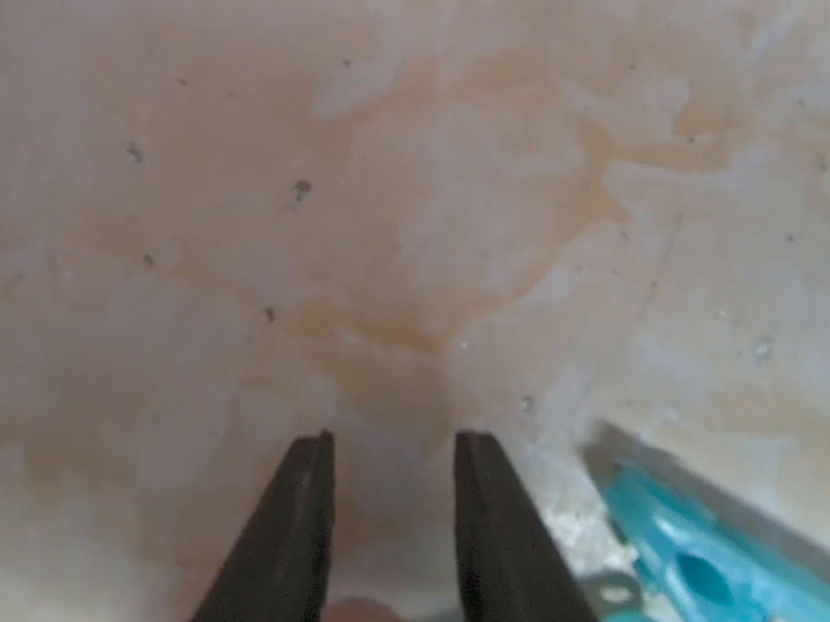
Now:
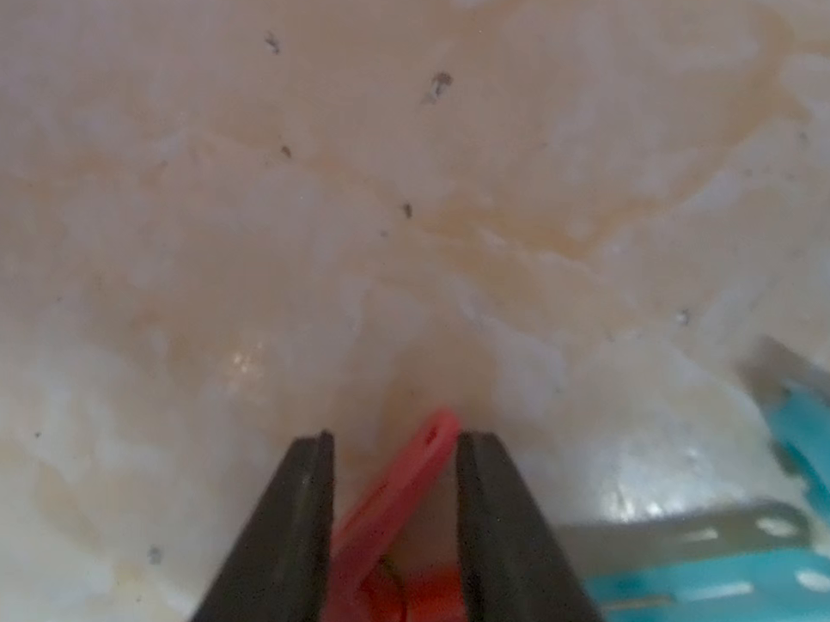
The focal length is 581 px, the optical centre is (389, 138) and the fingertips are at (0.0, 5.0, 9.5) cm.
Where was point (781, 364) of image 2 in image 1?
[613, 443]
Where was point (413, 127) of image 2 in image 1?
[275, 233]
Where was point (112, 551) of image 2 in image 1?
out of view
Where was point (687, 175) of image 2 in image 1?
[526, 272]
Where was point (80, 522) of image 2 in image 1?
out of view
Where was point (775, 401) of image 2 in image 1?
[608, 478]
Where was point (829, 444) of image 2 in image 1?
[648, 519]
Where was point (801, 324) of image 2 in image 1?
[628, 404]
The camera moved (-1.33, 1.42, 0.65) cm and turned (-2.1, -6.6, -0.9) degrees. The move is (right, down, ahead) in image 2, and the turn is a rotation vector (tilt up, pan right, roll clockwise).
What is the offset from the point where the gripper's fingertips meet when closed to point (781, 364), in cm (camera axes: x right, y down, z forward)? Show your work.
Same point in image 1: (613, 443)
Lens distortion: small
Without the rotation = (613, 443) rotated by (2.1, 6.6, 0.9) degrees = (684, 435)
Shift in x = 684 - 781 = -97 px
Pixels from centre = 684 - 389 = 295 px
Depth = (focal length * move right - pixels from centre * move ahead) / shift = (581 * (-1.33) - 295 * 0.65) / (-97) = (-772.73 - 191.75) / (-97) = -964.48 / (-97) = 9.9 cm
Right of the camera: about 6.7 cm
Down from the camera: about 3.6 cm
From the fingertips = (right, down, depth) - fingertips = (6.7, 3.6, 9.9) - (0.0, 5.0, 9.5) = (6.7, -1.4, 0.4) cm
If I closed now, would that point be between the fingertips? no
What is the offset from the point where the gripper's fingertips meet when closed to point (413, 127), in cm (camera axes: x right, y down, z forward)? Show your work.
Same point in image 1: (275, 233)
Lens distortion: small, but non-square pixels can throw off triangulation
Estimated depth: about 10.4 cm
Right of the camera = (x - centre x) * depth / focal length = (413 - 389) * 10.4 / 581 = 0.4 cm
Down from the camera = (y - centre y) * depth / focal length = (127 - 138) * 10.4 / 581 = -0.2 cm
From the fingertips = (right, down, depth) - fingertips = (0.4, -0.2, 10.4) - (0.0, 5.0, 9.5) = (0.4, -5.2, 0.9) cm
If I closed now, would that point be between the fingertips? no
